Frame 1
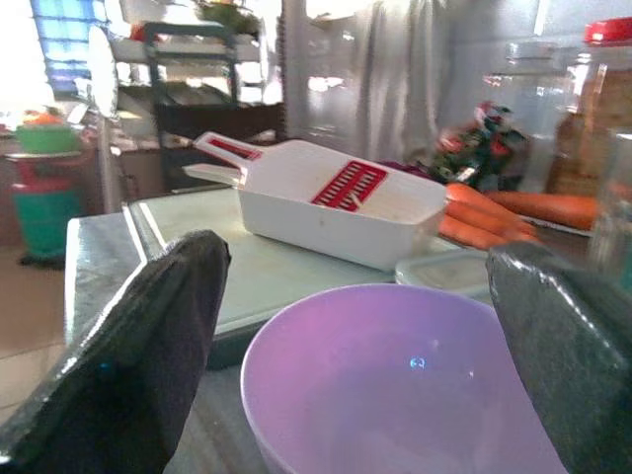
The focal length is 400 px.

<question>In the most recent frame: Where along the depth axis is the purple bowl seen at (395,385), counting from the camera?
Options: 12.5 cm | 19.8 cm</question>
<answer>19.8 cm</answer>
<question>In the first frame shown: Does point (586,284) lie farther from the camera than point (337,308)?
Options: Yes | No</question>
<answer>No</answer>
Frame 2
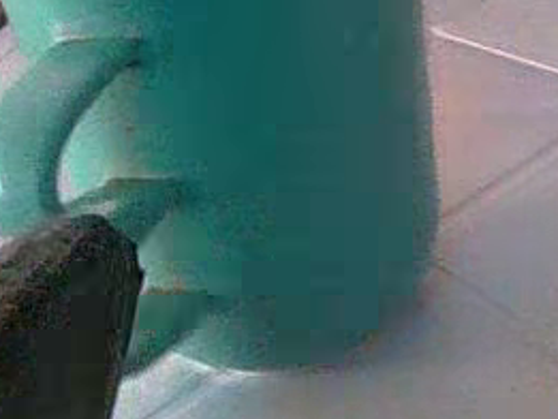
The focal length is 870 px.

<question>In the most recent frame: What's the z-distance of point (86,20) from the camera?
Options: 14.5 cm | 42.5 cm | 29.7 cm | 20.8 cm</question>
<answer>14.5 cm</answer>
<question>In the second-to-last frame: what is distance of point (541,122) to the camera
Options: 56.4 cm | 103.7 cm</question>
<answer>56.4 cm</answer>
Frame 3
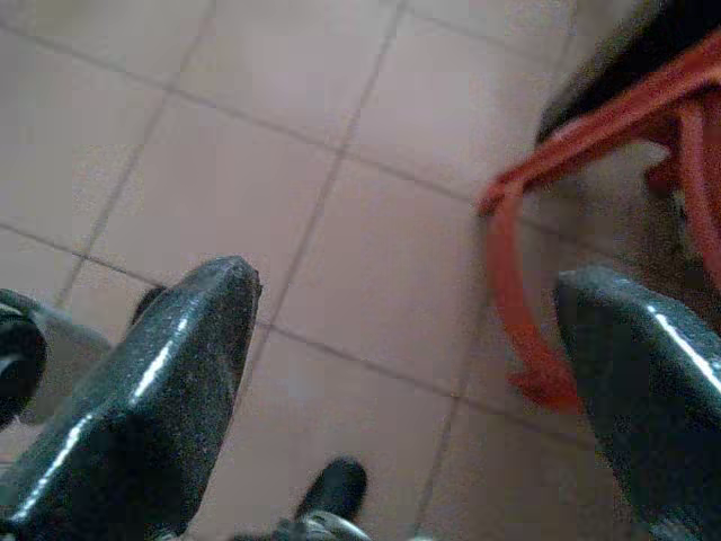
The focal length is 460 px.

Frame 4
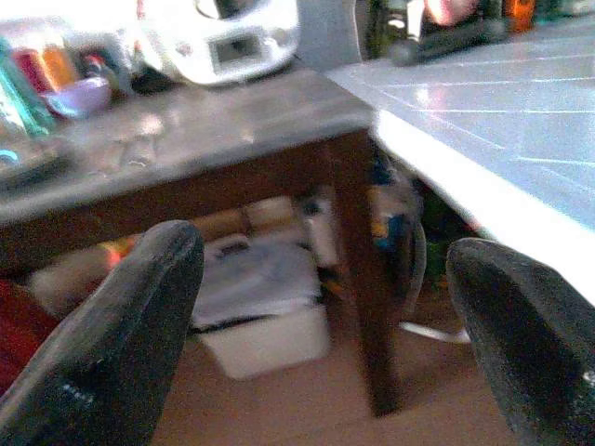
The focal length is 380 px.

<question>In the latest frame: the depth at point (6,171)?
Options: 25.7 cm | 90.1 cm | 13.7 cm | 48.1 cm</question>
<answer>48.1 cm</answer>
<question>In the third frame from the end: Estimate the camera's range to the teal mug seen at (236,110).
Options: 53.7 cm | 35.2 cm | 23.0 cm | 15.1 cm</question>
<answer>15.1 cm</answer>
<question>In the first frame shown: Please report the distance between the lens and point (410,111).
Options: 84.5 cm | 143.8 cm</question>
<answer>84.5 cm</answer>
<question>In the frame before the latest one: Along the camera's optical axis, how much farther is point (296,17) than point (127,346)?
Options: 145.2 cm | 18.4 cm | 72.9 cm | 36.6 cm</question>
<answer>72.9 cm</answer>
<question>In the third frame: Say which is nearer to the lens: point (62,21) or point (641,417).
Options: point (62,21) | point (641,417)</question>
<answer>point (641,417)</answer>
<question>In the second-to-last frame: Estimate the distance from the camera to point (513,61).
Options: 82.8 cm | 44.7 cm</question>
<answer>82.8 cm</answer>
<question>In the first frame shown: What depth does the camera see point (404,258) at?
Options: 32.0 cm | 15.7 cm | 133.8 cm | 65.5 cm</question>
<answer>32.0 cm</answer>
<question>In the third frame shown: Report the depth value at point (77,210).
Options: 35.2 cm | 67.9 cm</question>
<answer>67.9 cm</answer>
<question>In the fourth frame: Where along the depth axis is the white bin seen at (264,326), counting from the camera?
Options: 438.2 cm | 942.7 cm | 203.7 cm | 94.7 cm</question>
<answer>94.7 cm</answer>
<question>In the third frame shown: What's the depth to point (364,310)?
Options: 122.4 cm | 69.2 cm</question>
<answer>69.2 cm</answer>
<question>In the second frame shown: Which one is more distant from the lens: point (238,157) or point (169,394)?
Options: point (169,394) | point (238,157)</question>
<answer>point (169,394)</answer>
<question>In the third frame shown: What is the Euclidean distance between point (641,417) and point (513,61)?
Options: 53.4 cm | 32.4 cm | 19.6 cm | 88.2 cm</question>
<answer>88.2 cm</answer>
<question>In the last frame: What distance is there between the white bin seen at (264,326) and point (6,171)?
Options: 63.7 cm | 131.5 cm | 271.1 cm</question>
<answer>63.7 cm</answer>
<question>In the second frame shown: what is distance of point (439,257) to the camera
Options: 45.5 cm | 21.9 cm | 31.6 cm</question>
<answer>21.9 cm</answer>
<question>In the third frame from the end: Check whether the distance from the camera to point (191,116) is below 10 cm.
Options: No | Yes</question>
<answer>No</answer>
